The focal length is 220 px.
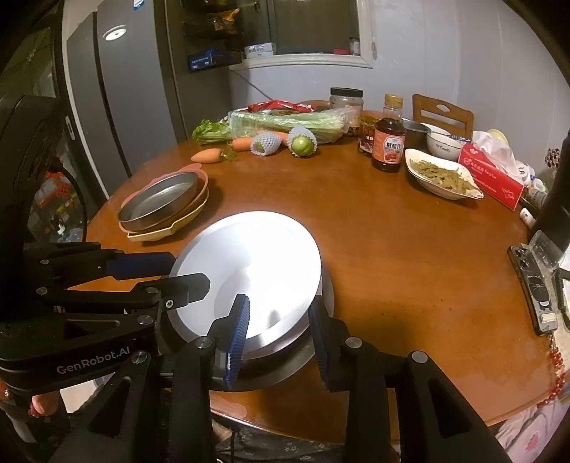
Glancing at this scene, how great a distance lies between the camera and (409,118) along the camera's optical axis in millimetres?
1084

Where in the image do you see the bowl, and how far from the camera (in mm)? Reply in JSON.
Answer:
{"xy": [285, 360], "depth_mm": 121}

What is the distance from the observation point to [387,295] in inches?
7.75

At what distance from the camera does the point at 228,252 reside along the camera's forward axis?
177 millimetres

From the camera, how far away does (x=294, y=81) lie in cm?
112.3

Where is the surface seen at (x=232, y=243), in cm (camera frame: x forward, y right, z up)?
(17.5, -3.9, 0.0)

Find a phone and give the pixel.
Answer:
[534,289]

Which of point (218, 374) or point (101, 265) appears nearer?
point (218, 374)

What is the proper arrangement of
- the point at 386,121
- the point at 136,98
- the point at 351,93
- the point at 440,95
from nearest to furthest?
the point at 386,121 < the point at 351,93 < the point at 136,98 < the point at 440,95

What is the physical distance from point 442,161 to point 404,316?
0.395 metres

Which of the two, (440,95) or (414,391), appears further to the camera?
(440,95)

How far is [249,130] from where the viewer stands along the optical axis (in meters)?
0.482

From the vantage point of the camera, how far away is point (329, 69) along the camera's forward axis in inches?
40.08

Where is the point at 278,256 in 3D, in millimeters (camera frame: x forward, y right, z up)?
(169, -2, -10)

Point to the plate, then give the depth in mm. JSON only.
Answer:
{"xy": [249, 271], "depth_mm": 182}

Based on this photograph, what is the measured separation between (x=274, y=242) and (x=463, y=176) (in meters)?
0.443

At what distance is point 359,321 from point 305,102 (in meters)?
1.404

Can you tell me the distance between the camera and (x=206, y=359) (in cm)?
6.8

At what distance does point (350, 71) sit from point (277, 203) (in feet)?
4.204

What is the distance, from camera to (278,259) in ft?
0.557
